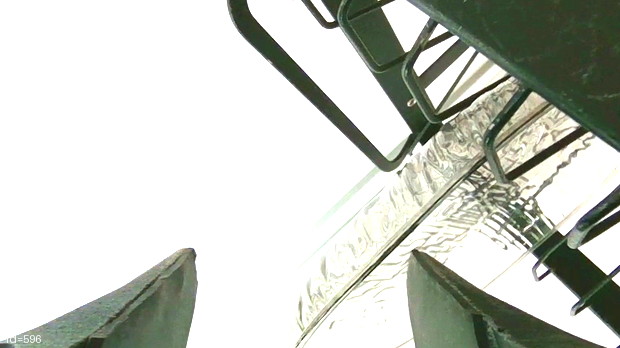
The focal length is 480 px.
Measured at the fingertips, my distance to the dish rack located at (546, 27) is 3.8 in.
